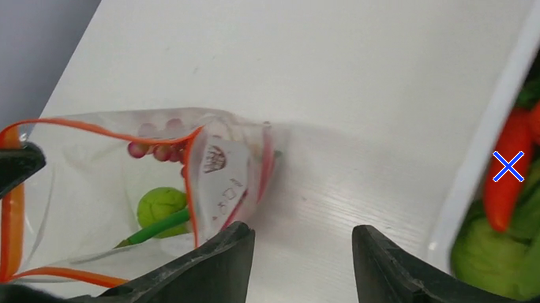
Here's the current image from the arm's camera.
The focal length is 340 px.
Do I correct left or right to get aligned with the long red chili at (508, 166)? Right
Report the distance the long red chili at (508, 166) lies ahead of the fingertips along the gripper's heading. About 10.5 cm
